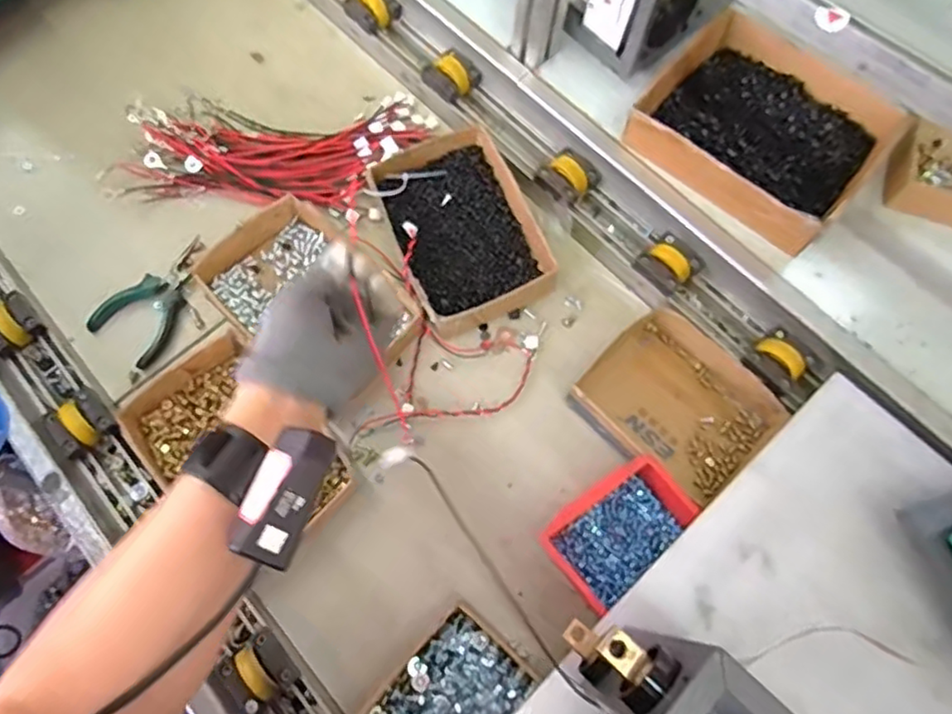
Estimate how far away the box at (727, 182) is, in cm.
65.2
